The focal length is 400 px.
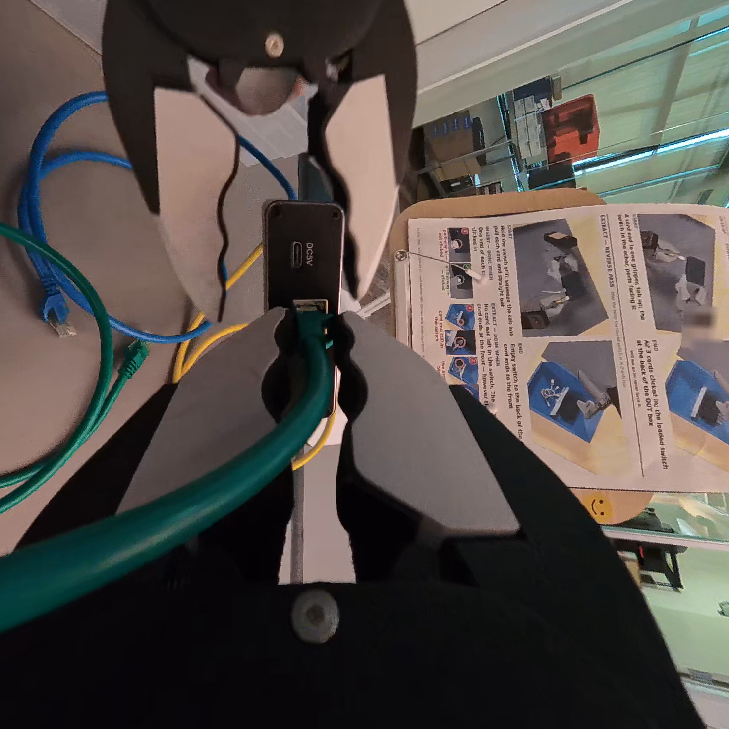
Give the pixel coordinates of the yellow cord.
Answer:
(213, 336)

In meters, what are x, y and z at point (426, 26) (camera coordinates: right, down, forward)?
(0.422, -2.527, 2.845)

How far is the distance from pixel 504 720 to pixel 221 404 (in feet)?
0.22

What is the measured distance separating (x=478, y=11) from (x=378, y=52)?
3.68m

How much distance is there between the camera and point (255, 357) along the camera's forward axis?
0.10m

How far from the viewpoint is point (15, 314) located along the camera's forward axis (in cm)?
21.7

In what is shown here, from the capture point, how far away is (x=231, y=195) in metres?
0.39

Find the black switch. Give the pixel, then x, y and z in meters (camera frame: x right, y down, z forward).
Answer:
(304, 253), at (-0.023, -0.040, 0.135)

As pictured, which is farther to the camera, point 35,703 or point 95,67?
point 95,67

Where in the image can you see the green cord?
(154,532)

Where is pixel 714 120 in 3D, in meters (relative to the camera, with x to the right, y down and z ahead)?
(3.445, -2.506, 4.290)

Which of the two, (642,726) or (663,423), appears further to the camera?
(663,423)

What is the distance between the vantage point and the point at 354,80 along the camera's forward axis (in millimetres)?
133

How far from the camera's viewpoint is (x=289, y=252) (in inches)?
5.26

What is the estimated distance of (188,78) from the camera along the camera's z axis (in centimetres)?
11.5

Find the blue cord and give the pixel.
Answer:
[32,181]

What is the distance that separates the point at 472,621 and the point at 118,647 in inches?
1.69

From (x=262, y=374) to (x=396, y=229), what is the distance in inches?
15.60

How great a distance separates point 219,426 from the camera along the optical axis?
0.267 feet

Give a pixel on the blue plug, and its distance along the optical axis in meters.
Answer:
(56, 315), 0.230 meters

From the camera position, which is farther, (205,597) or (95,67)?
(95,67)

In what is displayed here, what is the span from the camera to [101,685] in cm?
4.4

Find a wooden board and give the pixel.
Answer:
(615, 507)
